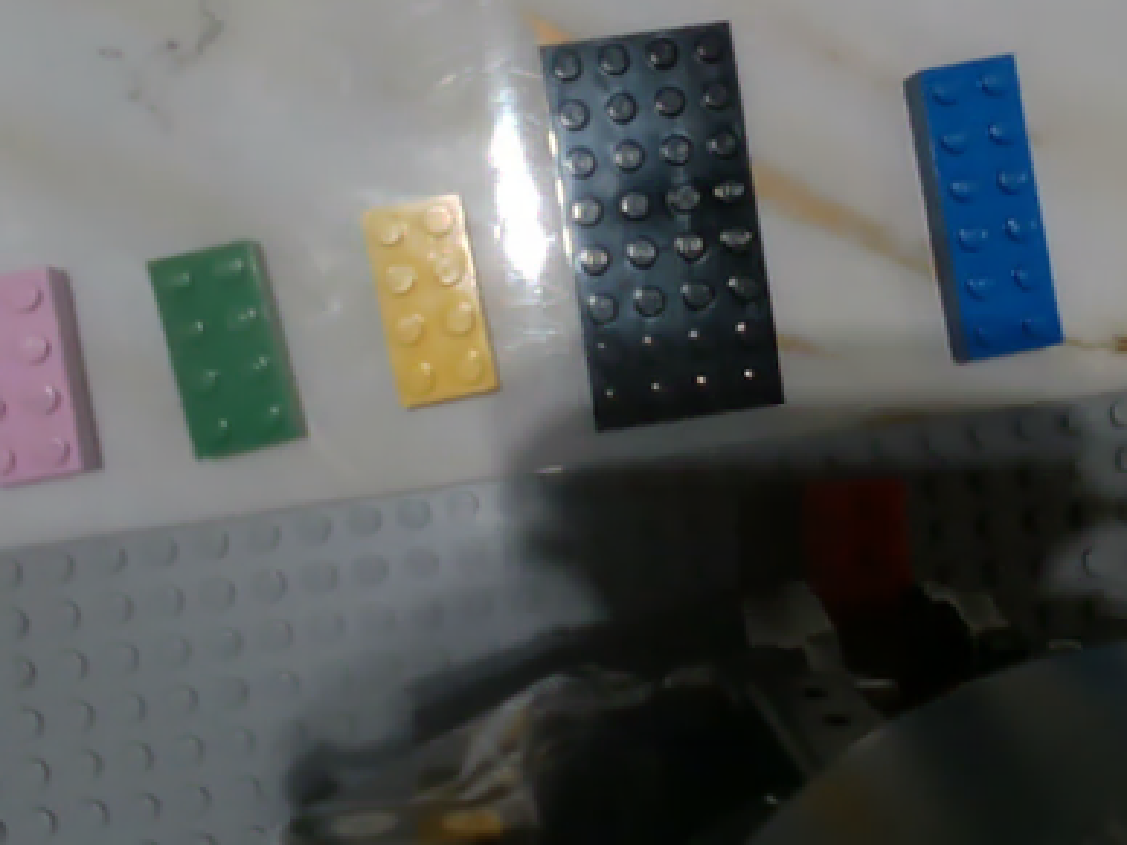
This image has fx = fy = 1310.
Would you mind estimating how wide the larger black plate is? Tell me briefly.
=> Looks like 3.1 cm.
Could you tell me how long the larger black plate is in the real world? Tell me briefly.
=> I'd put the larger black plate at 6.4 cm.
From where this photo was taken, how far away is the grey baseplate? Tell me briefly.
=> Around 21.1 cm.
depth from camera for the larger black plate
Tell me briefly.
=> 21.7 cm or so.
